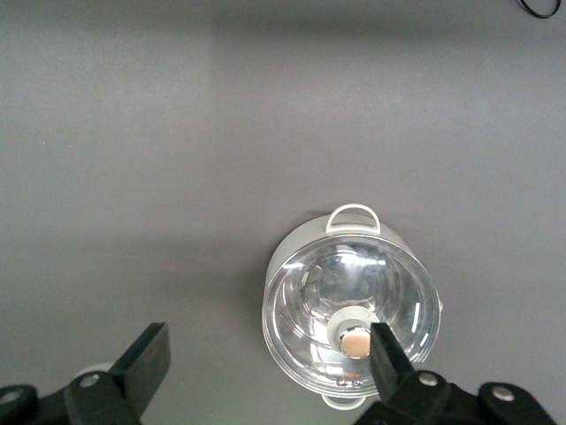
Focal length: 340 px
- pixel (x=351, y=178) camera depth: 55.6 cm
- depth of pixel (x=381, y=343): 13.0 cm
- farther one between pixel (x=65, y=43) and pixel (x=72, y=365): pixel (x=72, y=365)
- greater camera distance (pixel (x=180, y=392), pixel (x=223, y=94)): pixel (x=180, y=392)
